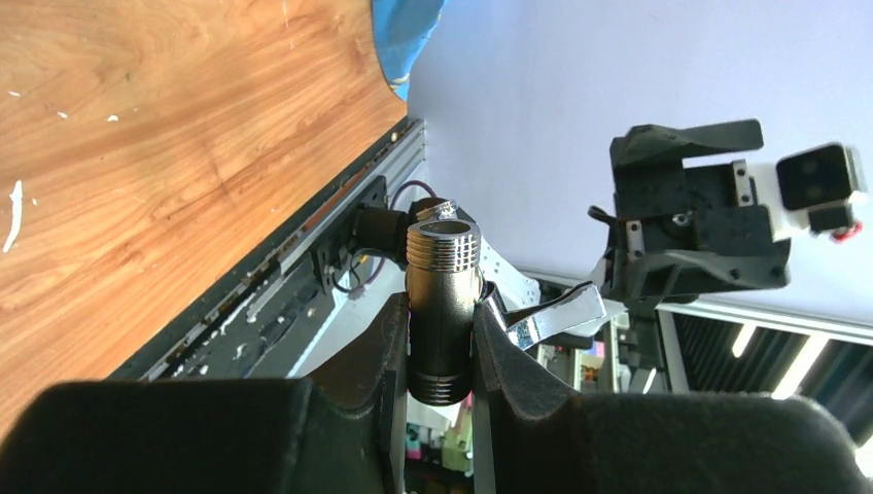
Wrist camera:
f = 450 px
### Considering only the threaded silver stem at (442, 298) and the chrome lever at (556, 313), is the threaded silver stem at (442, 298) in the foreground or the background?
The foreground.

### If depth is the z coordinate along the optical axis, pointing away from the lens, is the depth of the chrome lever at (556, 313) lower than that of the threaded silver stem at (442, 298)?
No.

